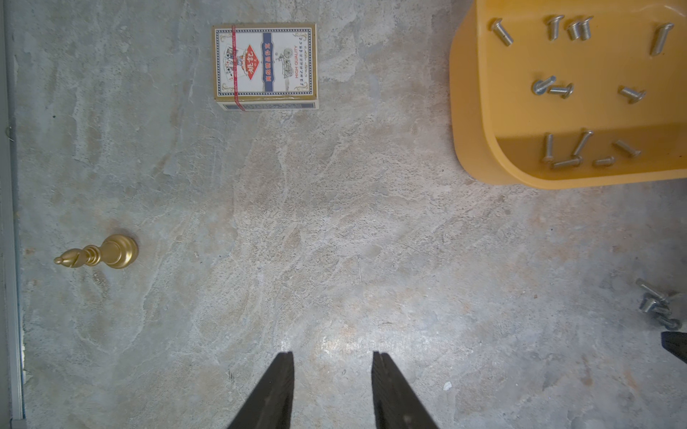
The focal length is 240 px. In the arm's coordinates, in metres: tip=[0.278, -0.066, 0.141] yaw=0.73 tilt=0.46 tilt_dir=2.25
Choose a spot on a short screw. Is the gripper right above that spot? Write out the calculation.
Short screw: pixel (497, 27)
Going straight down, the gripper lands at: (331, 280)
Gap right in the picture: about 0.146 m
Gap up in the picture: about 0.209 m
Picture right, in the arm's axes = (cos(yaw), sin(yaw)) = (cos(0.73), sin(0.73)) = (0.745, 0.667)
Picture up, in the arm's axes = (-sin(yaw), cos(yaw)) = (-0.667, 0.745)
Move = gap right * picture right + gap up * picture up = 0.146 * (0.745, 0.667) + 0.209 * (-0.667, 0.745) = (-0.031, 0.253) m
New position = tip + move = (0.278, -0.066) + (-0.031, 0.253) = (0.247, 0.187) m
Distance to move = sqrt((-0.031)^2 + 0.253^2) = 0.255 m
Lined up (within 0.02 m)? 0.255 >= 0.02, so no
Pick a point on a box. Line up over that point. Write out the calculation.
Box: pixel (270, 78)
Going straight down, the gripper lands at: (331, 280)
Gap right in the picture: about -0.050 m
Gap up in the picture: about 0.164 m
Picture right, in the arm's axes = (cos(yaw), sin(yaw)) = (cos(0.73), sin(0.73)) = (0.745, 0.667)
Picture up, in the arm's axes = (-sin(yaw), cos(yaw)) = (-0.667, 0.745)
Move = gap right * picture right + gap up * picture up = -0.050 * (0.745, 0.667) + 0.164 * (-0.667, 0.745) = (-0.147, 0.089) m
New position = tip + move = (0.278, -0.066) + (-0.147, 0.089) = (0.131, 0.023) m
Distance to move = sqrt((-0.147)^2 + 0.089^2) = 0.172 m
Already lined up (within 0.02 m)? 0.172 >= 0.02, so no
